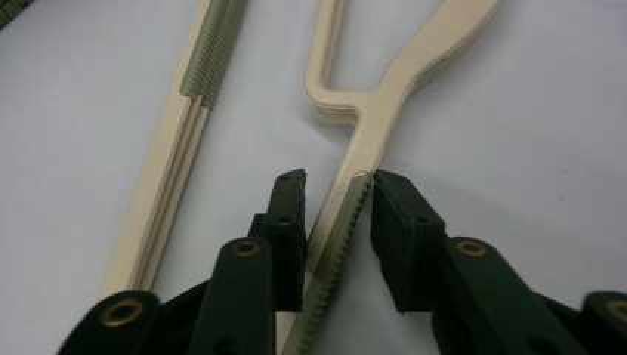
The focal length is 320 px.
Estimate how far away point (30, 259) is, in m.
0.14
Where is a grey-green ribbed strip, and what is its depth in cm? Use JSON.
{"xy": [207, 64], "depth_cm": 14.2}
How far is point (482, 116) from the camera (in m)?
0.11
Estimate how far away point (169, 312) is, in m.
0.06
